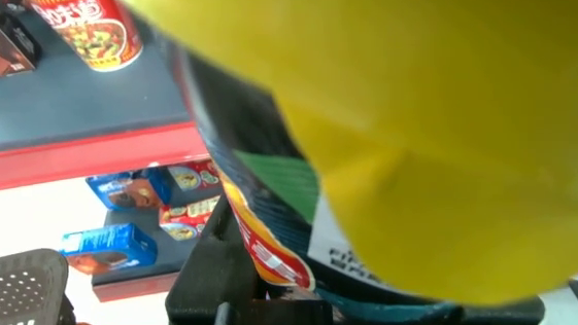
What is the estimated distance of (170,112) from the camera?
0.318 meters

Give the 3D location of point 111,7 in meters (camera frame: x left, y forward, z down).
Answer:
(0.164, 0.315, -0.144)

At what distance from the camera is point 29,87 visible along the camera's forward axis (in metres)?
0.355

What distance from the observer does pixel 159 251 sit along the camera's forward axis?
0.590m

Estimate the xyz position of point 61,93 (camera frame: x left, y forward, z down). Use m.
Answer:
(0.229, 0.346, -0.070)

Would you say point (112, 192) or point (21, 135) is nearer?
point (21, 135)

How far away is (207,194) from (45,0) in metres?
0.398

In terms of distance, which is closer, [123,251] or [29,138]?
[29,138]

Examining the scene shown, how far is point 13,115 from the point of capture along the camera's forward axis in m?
0.332

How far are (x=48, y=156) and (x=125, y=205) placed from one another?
332 millimetres

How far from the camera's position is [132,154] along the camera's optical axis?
0.317 meters

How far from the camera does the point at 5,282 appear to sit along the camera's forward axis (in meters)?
0.297

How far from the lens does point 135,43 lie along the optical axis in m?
0.359

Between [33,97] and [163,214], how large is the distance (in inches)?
10.59

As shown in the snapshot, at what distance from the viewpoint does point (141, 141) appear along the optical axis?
12.30 inches

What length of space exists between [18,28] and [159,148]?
207mm

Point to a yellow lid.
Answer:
[408, 121]
